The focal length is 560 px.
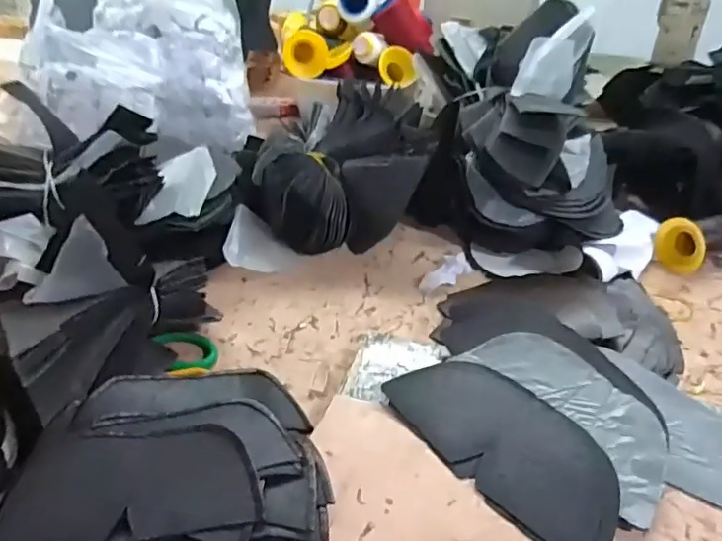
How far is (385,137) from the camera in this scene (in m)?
0.67

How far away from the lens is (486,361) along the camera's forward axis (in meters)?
0.50

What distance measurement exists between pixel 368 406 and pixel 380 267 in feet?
0.73

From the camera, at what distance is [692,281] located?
24.32 inches

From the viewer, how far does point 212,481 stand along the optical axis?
1.362 feet

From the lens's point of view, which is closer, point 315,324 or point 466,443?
point 466,443

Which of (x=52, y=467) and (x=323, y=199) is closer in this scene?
(x=52, y=467)

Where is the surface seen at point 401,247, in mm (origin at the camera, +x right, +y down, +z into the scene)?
(53, -27, 700)

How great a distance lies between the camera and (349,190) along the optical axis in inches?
25.73

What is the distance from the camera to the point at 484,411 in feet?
1.53

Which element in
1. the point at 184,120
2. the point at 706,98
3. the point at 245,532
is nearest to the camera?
the point at 245,532

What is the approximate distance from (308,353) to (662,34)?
0.83 m

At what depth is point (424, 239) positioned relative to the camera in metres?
0.71

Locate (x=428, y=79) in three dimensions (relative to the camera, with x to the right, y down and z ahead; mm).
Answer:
(90, -245, 738)

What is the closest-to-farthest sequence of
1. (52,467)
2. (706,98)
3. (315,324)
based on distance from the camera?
(52,467)
(315,324)
(706,98)

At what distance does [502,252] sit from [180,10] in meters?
0.56

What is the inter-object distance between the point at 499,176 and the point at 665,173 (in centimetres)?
25.5

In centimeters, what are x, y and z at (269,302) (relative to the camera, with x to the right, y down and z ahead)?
(-9.8, 3.7, 63.3)

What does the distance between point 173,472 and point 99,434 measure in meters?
0.07

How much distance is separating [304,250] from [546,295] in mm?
288

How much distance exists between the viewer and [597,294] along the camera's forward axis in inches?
21.76

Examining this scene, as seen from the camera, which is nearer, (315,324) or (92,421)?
(92,421)

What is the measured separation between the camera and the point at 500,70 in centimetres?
66.1
